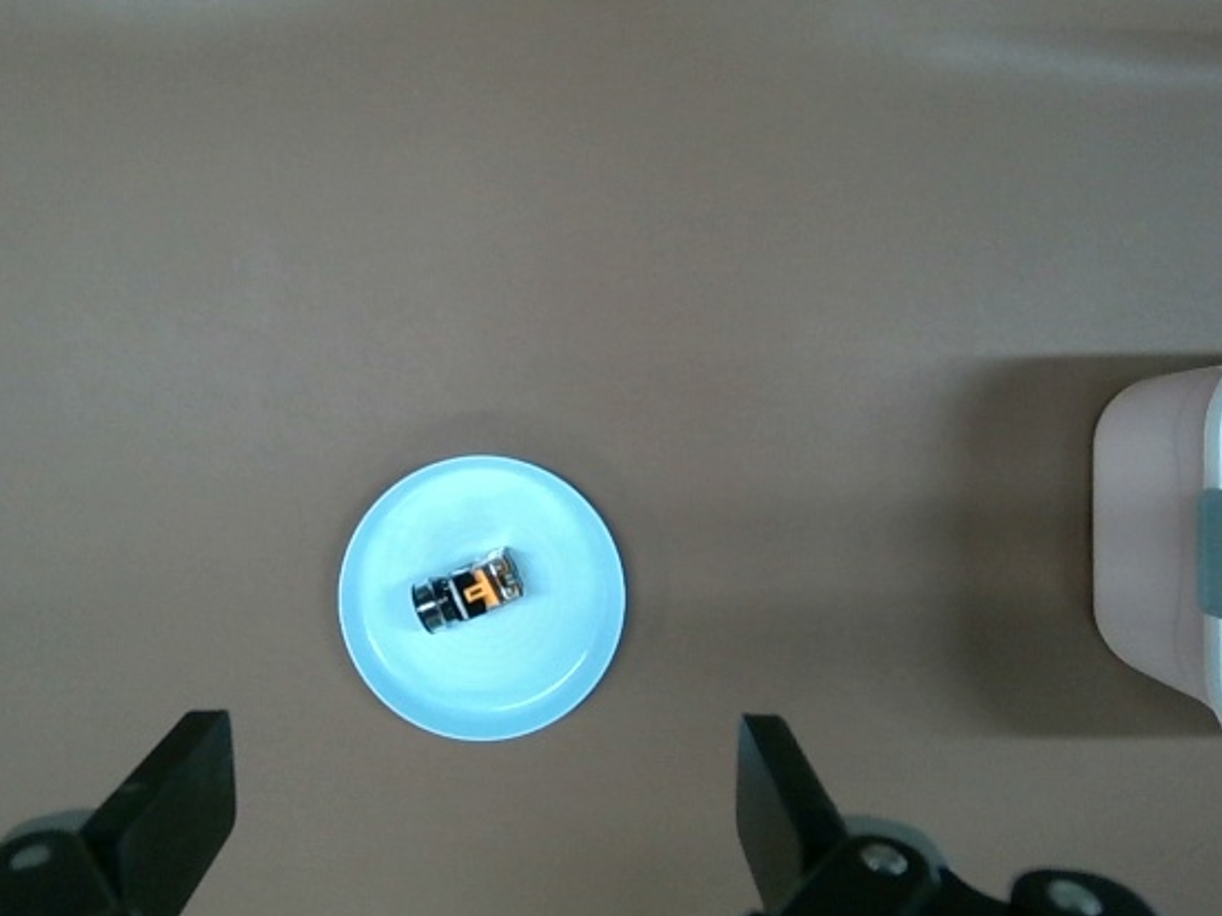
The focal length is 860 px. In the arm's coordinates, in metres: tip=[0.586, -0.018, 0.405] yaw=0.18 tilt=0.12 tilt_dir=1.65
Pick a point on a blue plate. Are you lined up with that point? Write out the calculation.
Blue plate: pixel (504, 673)
Spot straight below the gripper: (519, 549)
Error right in the image ≈ -0.012 m
Error up in the image ≈ -0.082 m
Image right, in the arm's axes = (cos(yaw), sin(yaw)) = (cos(0.18), sin(0.18)) = (0.984, 0.179)
Image up, in the arm's axes = (-sin(yaw), cos(yaw)) = (-0.179, 0.984)
Move = error right × image right + error up × image up = -0.012 × (0.984, 0.179) + (-0.082) × (-0.179, 0.984) = (0.003, -0.083) m
New position = tip + move = (0.586, -0.018) + (0.003, -0.083) = (0.589, -0.101) m
Length of the move = √(0.003² + (-0.083)²) = 0.083 m
Lined up (within 0.02 m)? 0.083 ≥ 0.02, so no
